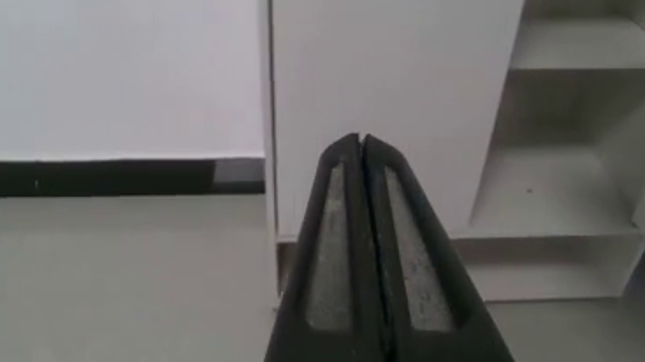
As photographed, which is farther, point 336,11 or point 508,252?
point 508,252

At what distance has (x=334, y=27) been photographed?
44.8 cm

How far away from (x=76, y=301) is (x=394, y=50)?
46.1cm

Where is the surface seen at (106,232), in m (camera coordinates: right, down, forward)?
(-0.279, 0.067, 0.723)

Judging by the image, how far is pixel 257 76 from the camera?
2.298ft

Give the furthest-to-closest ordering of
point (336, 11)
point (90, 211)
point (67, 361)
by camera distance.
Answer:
point (90, 211) > point (67, 361) > point (336, 11)

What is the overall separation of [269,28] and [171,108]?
0.31 metres

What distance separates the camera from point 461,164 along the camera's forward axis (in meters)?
0.55

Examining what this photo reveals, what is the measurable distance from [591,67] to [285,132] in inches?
12.18

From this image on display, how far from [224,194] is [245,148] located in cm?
7.2

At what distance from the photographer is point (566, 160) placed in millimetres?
705

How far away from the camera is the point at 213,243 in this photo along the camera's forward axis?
0.72 metres

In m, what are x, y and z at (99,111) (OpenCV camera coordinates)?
(-0.283, -0.088, 0.709)

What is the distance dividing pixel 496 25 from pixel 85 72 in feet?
1.58

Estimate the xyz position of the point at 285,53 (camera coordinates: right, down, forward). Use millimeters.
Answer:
(-31, -103, 457)

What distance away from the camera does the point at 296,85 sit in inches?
18.69

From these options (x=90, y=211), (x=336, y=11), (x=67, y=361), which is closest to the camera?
(x=336, y=11)

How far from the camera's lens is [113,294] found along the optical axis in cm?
65.8

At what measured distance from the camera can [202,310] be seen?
25.62 inches

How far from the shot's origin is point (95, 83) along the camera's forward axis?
687 millimetres

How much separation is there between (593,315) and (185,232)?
51.4cm

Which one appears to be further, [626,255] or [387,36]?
[626,255]

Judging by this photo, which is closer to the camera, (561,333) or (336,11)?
(336,11)
